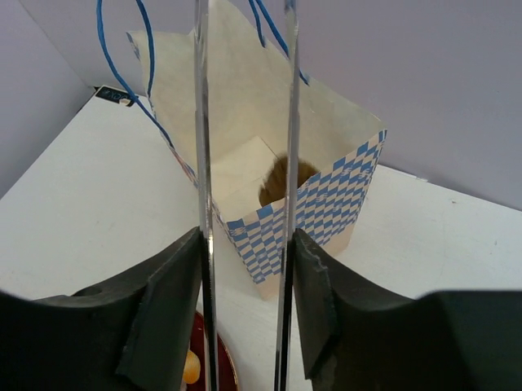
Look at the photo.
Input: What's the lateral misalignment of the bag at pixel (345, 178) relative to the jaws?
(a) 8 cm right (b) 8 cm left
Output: (a) 8 cm right
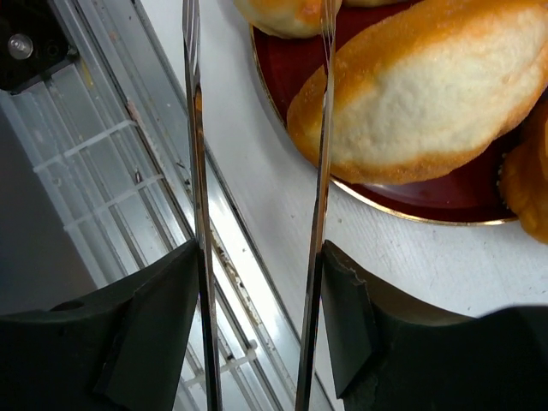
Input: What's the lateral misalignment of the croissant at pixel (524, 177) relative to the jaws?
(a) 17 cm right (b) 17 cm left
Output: (a) 17 cm right
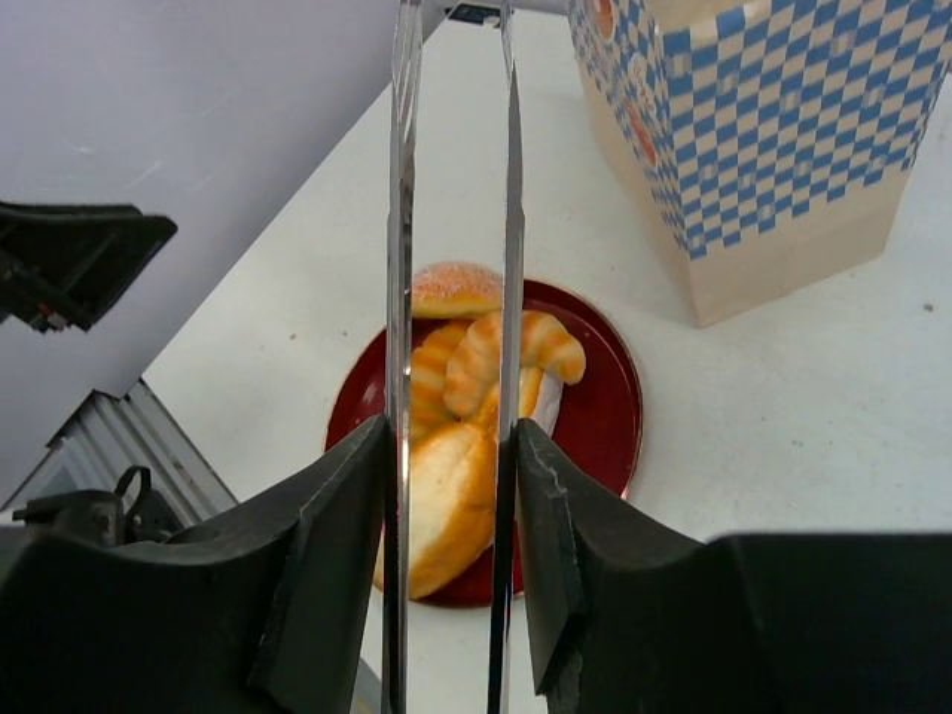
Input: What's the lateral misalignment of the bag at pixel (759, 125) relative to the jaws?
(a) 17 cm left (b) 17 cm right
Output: (b) 17 cm right
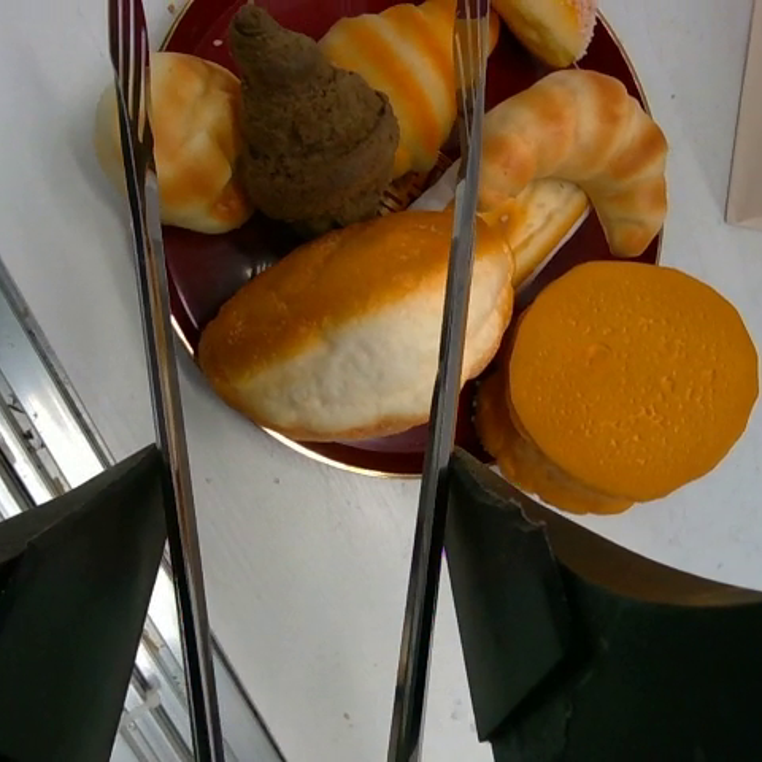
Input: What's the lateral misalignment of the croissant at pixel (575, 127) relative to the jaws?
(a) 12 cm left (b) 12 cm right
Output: (b) 12 cm right
